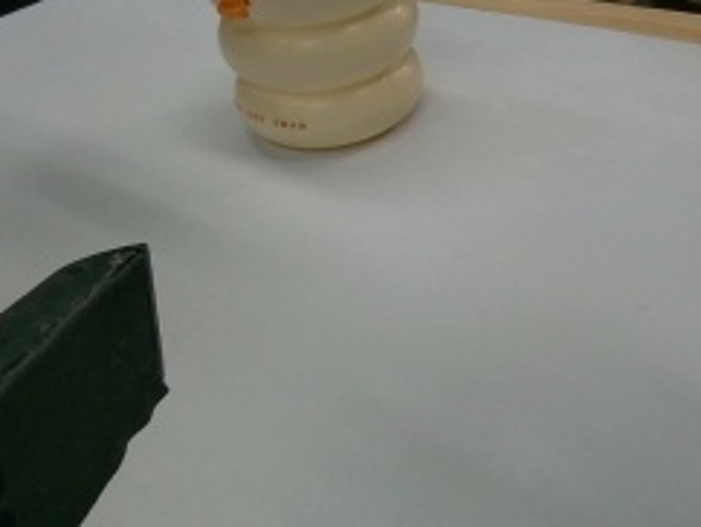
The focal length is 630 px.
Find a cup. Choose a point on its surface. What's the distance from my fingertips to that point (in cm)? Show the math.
Where the fingertips would meet: pixel (439, 265), depth ≈ 11.2 cm
Cup: pixel (314, 24), depth ≈ 28.1 cm
Ahead = object depth - fingertip depth = 28.1 - 11.2 = 16.9 cm
Right of the fingertips ≈ -4.3 cm
Down from the fingertips ≈ -9.8 cm
Total distance = √(ahead² + right² + down²) = √(16.9² + (-4.3)² + (-9.8)²) = 20.0 cm
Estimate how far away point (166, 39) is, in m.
0.478
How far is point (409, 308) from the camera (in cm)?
23.4
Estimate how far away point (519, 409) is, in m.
0.196
